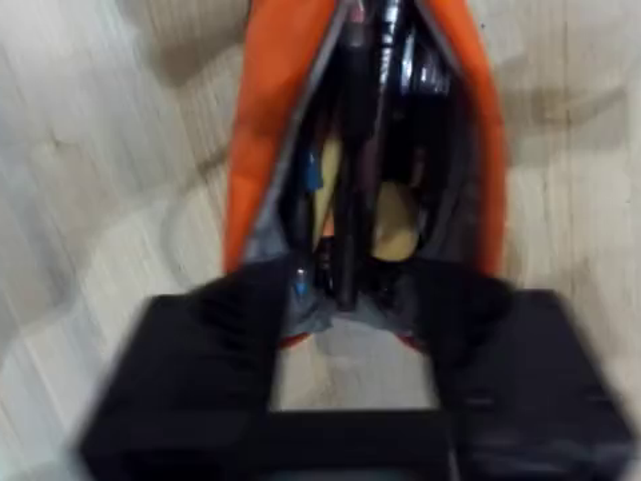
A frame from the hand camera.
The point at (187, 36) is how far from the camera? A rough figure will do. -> 253 millimetres.
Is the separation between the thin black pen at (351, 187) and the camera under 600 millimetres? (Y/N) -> Y.
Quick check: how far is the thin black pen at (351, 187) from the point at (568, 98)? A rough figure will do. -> 121 millimetres.
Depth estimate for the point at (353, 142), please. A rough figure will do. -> 218 millimetres.
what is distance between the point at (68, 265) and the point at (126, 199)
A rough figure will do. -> 58 millimetres.
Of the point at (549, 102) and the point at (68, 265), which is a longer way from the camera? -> The point at (68, 265).
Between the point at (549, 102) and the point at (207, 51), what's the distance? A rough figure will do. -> 177 millimetres.
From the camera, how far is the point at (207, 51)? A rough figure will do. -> 255 millimetres.
